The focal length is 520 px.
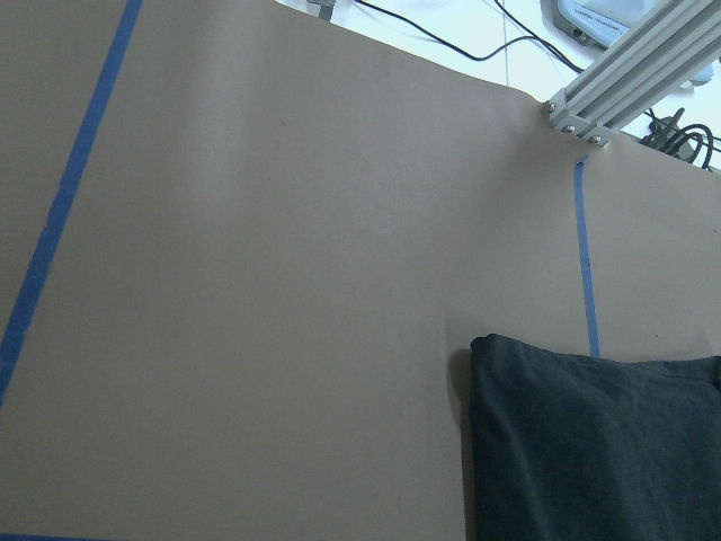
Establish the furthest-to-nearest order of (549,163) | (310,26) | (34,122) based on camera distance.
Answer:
1. (549,163)
2. (310,26)
3. (34,122)

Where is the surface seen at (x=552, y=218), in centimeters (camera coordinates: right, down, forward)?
(16.9, -4.9, 46.2)

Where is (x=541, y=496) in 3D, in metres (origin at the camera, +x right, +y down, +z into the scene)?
(0.124, 0.153, 0.360)

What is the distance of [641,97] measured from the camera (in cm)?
45.7

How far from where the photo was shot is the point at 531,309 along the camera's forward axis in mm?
417

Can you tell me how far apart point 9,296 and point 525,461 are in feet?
1.093

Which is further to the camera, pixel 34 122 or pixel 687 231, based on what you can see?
pixel 687 231

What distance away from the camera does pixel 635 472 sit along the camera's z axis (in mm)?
394

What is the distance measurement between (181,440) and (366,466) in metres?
0.111

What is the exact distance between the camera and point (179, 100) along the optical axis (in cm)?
36.4

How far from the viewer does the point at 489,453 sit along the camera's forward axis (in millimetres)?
350

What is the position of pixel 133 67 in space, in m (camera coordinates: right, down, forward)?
(-0.157, -0.142, 0.360)

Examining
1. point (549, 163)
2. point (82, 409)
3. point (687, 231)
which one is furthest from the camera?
point (687, 231)

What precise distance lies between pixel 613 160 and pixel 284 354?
393 mm

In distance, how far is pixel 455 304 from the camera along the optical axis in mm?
391

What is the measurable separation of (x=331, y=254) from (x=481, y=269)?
0.124 metres

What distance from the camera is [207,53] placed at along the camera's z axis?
0.387 meters

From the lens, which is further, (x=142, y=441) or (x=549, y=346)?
(x=549, y=346)

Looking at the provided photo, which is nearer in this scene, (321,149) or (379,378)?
(379,378)

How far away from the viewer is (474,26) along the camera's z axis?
0.691 metres

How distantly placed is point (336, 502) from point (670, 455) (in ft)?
0.921

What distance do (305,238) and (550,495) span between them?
0.805 ft

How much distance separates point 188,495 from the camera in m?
0.282
